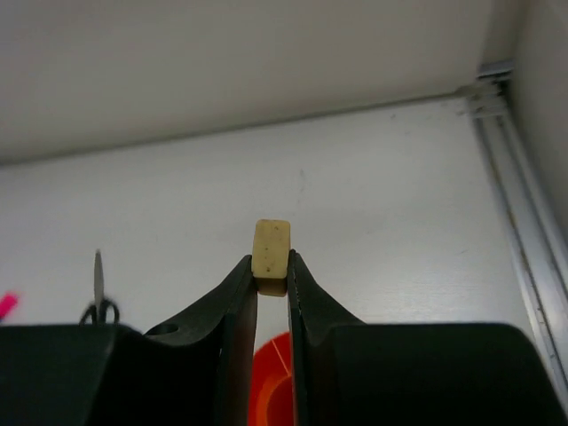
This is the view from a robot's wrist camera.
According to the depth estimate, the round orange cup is 0.29m from the camera.
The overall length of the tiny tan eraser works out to 0.03m.
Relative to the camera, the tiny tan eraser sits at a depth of 0.13m.
